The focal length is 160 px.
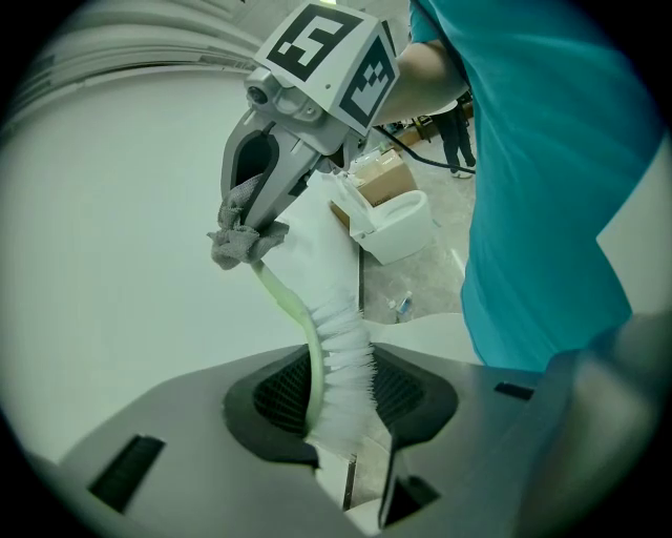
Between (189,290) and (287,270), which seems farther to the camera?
(287,270)

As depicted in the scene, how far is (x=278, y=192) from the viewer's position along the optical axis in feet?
0.367

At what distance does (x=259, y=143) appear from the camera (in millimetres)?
106

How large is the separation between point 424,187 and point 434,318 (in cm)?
188.7

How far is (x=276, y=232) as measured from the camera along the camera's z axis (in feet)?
0.493

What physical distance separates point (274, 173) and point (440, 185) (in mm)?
2256

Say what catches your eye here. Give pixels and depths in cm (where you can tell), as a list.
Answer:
- cloth (244,243): 12.1 cm
- curved pale green handle (286,299)

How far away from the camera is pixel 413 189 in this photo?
4.284ft

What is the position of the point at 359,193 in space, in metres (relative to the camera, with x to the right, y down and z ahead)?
(0.203, -0.652, 1.324)

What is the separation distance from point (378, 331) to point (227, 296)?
711mm

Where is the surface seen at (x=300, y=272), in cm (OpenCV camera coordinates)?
(-21.8, 3.2, 95.2)

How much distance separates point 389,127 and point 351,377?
4745 mm

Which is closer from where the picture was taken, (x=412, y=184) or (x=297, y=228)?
(x=297, y=228)

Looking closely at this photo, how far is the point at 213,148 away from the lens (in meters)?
0.665

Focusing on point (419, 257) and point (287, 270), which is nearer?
point (287, 270)

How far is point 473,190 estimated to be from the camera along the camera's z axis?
4.263 feet

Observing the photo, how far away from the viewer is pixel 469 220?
117.4 centimetres

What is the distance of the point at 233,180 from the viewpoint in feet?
0.373
